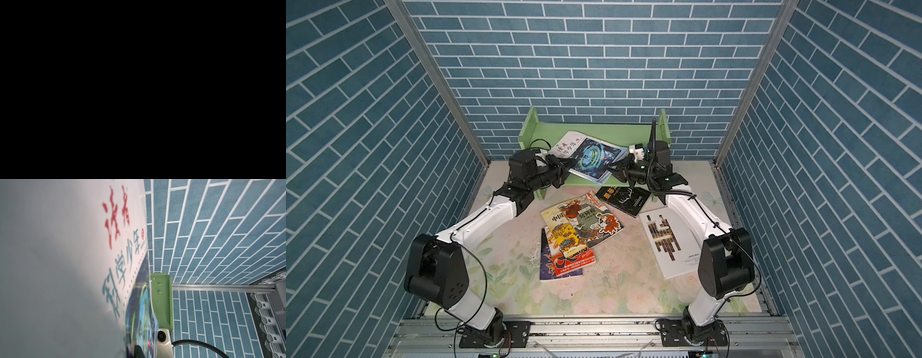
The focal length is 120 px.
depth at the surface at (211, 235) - 17 in
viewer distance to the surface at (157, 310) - 16 in
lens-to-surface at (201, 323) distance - 28 in
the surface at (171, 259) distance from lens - 22 in
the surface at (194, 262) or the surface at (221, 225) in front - the surface at (221, 225)
